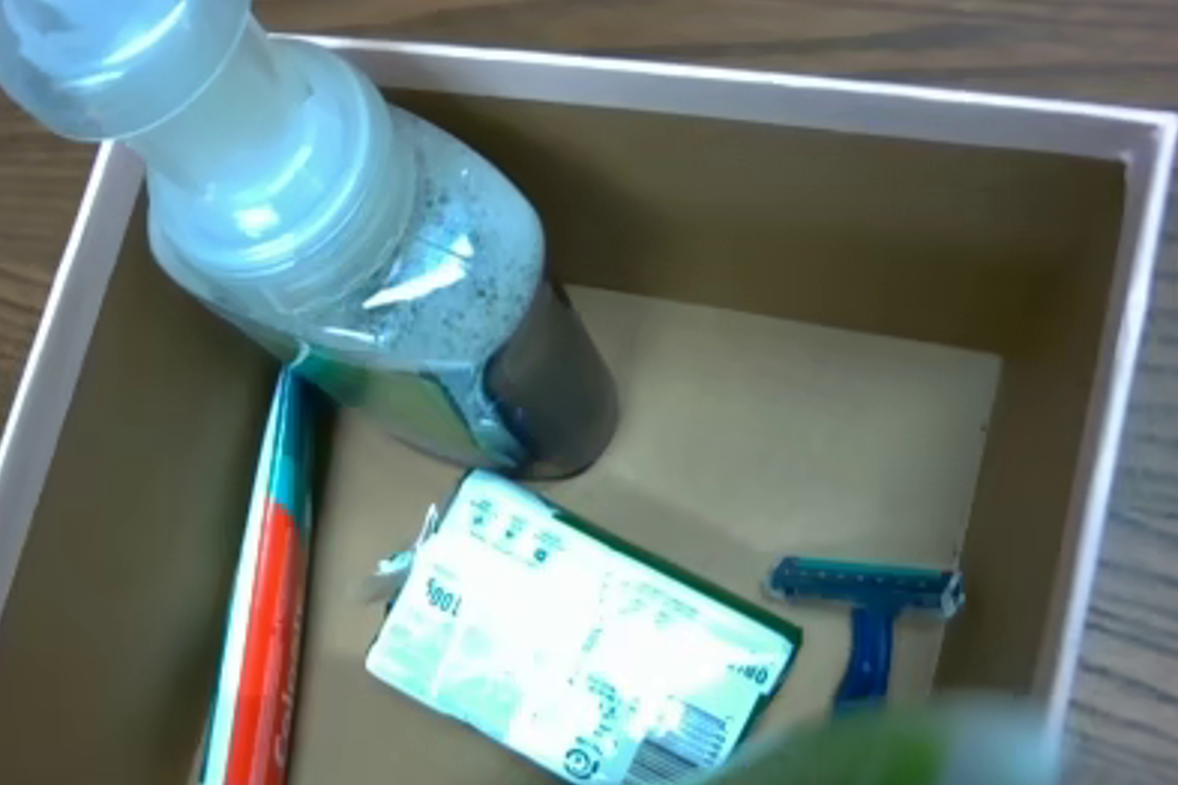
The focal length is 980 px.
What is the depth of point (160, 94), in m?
0.13
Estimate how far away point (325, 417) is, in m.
0.28
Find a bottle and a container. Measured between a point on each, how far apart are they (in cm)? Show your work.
Bottle: pixel (343, 229), depth ≈ 15.2 cm
Container: pixel (855, 274), depth ≈ 21.7 cm
Gap in the image plane ≈ 10.6 cm
Depth gap = 21.7 − 15.2 = 6.5 cm
Straight-line distance = √(gap in the image plane² + depth gap²) = √(10.6² + 6.5²) = 12.4 cm
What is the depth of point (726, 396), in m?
0.25
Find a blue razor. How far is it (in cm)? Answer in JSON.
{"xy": [882, 588], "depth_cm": 22.8}
